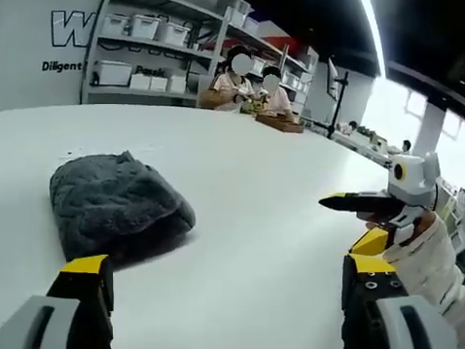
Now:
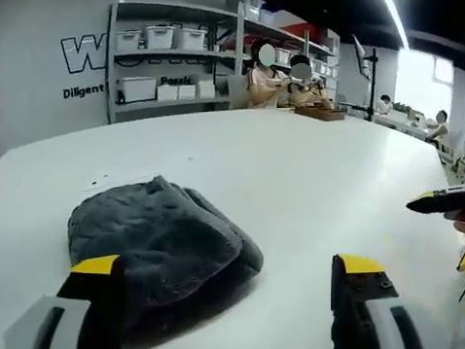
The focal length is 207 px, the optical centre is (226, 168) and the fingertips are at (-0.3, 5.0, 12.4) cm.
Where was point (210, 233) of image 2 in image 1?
[161, 189]
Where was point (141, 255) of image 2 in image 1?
[112, 199]
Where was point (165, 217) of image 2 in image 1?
[131, 178]
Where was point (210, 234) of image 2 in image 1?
[160, 190]
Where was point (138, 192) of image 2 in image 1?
[110, 161]
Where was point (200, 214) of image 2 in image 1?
[155, 177]
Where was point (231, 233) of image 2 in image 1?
[174, 193]
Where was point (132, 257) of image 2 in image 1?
[106, 199]
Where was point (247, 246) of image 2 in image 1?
[184, 206]
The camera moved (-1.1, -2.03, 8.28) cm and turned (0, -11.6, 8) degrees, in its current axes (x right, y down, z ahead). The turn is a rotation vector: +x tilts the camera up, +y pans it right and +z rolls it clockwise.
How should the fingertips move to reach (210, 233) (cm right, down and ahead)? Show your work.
Match in image 1: (161, 189)
Lens distortion: small
Without the rotation = (161, 189) rotated by (0, 11.6, -8) degrees = (208, 194)
Parallax in y = 194 − 233 = -39 px
Pixels from centre = 194 − 168 = 26 px
Depth = (focal length × move down − pixels from centre × move ahead) / parallax = (207 × (-2.03) − 26 × 8.28) / (-39) = (-420.21 − 215.28) / (-39) = -635.49 / (-39) = 16.3 cm
Right of the camera ≈ -1.2 cm
Down from the camera ≈ 5.3 cm
From the fingertips = (right, down, depth) − fingertips = (-1.2, 5.3, 16.3) − (-0.3, 5.0, 12.4) = (-0.9, 0.3, 3.9) cm
Would closing now pinch that exact spot? no
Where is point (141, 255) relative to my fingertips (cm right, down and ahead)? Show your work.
Match in image 1: (112, 199)
Lens distortion: too large to triangulate
Estimated depth ≈ 14.2 cm
Right of the camera ≈ -6.6 cm
Down from the camera ≈ 6.8 cm
From the fingertips = (right, down, depth) − fingertips = (-6.6, 6.8, 14.2) − (-0.3, 5.0, 12.4) = (-6.3, 1.8, 1.8) cm
Would closing now pinch that exact spot? no
